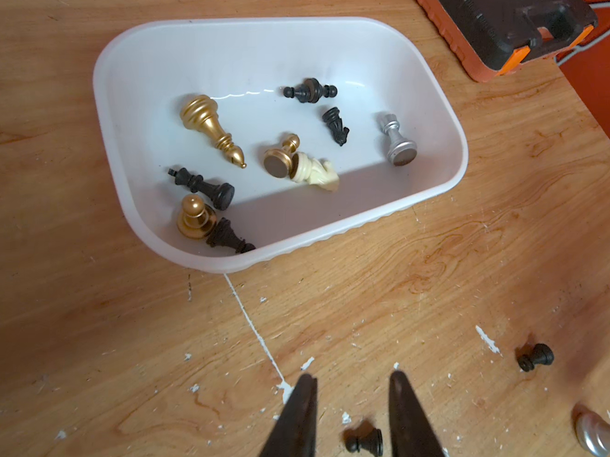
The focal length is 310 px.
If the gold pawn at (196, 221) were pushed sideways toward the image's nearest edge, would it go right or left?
left

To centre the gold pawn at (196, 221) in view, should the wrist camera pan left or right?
left

